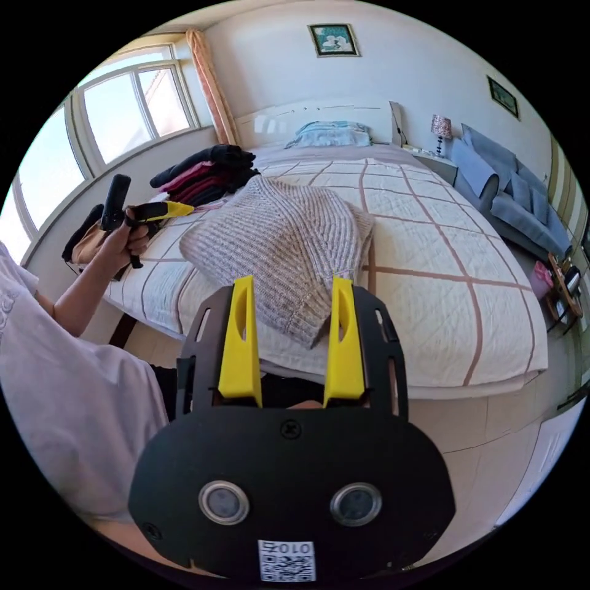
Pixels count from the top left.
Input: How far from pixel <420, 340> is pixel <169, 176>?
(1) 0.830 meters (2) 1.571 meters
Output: 1
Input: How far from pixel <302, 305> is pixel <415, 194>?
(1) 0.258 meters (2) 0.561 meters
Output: 2
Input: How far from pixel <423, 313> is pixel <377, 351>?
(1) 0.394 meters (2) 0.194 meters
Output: 2
